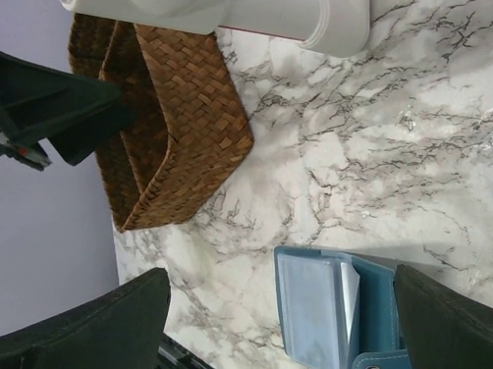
Query: Say whether the arm needs to shift left or right to align with the card holder at (379, 366).
Result: right
Query: how far away is the card holder at (379, 366) from the camera in this shot
(in centimeters) Round it. Leave out the unit.
Result: 21
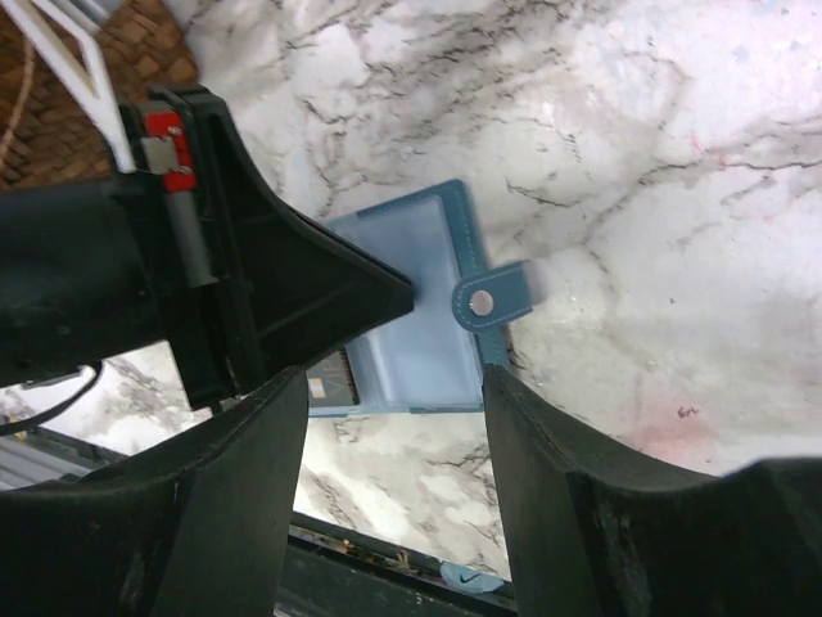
Query: Say whether the arm needs to shift left or right to align with the woven basket at (53, 144).
Result: left
Query: how far away is the grey credit card at (332, 388) from the camera in this shot
(in centimeters) Round it. Leave out the unit.
Result: 26
